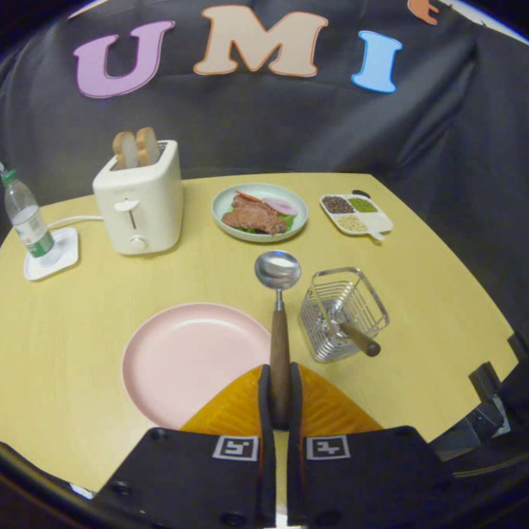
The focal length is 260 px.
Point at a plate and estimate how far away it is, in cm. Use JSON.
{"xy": [263, 190], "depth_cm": 58.7}
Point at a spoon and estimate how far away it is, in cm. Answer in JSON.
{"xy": [276, 266], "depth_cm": 24.8}
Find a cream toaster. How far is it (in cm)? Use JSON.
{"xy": [139, 192], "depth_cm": 31.4}
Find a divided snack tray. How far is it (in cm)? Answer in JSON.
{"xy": [357, 221], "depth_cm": 57.4}
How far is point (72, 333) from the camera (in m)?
0.277
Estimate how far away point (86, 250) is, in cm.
39.0
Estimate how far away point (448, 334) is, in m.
0.388
